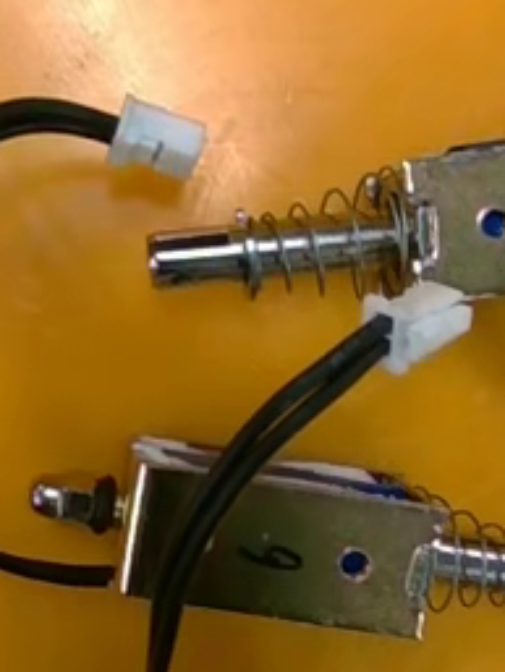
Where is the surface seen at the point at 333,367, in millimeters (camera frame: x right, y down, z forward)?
(6, 3, 86)

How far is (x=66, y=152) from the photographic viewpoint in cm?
10.9

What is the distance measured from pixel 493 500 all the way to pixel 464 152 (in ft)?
0.130

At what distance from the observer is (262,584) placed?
98mm

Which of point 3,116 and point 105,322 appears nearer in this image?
point 3,116

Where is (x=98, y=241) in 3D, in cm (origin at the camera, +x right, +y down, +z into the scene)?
(-1.7, -1.0, 11.0)

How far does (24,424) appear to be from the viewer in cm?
11.1

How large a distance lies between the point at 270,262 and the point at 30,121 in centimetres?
2.7

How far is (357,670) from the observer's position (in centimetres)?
11.6

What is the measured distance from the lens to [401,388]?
0.115 m

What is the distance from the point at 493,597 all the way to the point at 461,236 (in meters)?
0.038

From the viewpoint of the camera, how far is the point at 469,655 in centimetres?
11.8

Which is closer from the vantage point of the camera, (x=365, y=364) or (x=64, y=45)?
(x=365, y=364)

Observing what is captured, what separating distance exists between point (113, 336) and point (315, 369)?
3.2 centimetres

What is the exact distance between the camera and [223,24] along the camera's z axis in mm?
110

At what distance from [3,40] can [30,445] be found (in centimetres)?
4.3

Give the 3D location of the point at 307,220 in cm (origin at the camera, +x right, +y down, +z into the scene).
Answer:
(0.5, -1.1, 10.3)

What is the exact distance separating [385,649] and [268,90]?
0.063 meters

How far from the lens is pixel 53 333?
11.0 centimetres

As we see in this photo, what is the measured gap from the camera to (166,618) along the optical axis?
0.310 ft
